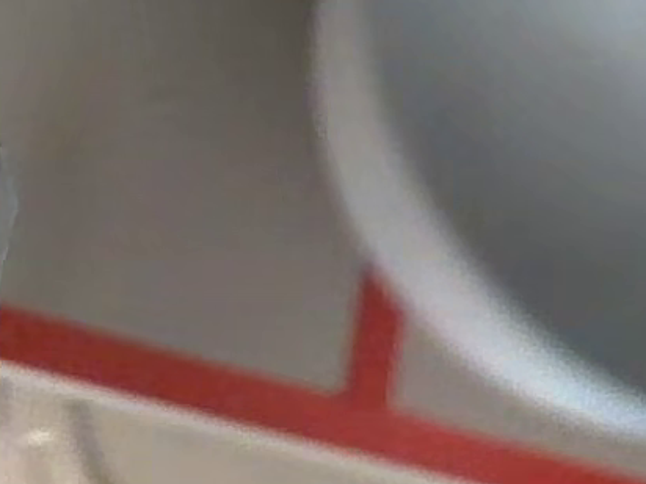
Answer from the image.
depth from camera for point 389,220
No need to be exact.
approximately 14cm
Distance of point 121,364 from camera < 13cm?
nope
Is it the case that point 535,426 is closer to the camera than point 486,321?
nope
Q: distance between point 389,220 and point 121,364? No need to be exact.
approximately 6cm
